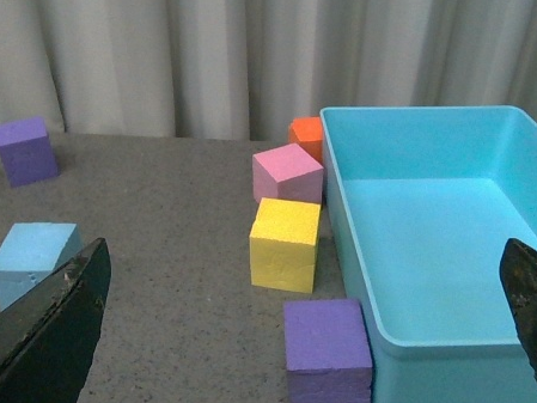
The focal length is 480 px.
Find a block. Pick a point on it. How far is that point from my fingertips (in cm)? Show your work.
Where the fingertips would meet: pixel (293, 251), depth ≈ 10.0 cm
Block: pixel (329, 362), depth ≈ 32.4 cm
Forward = object depth - fingertip depth = 32.4 - 10.0 = 22.4 cm
Right of the fingertips ≈ 4.2 cm
Down from the fingertips ≈ 12.7 cm
Straight-line distance = √(forward² + right² + down²) = √(22.4² + 4.2² + 12.7²) = 26.1 cm
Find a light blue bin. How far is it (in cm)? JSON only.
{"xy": [432, 185], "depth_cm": 60.3}
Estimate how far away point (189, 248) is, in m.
0.504
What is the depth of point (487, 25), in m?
0.633
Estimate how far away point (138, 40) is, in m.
0.635
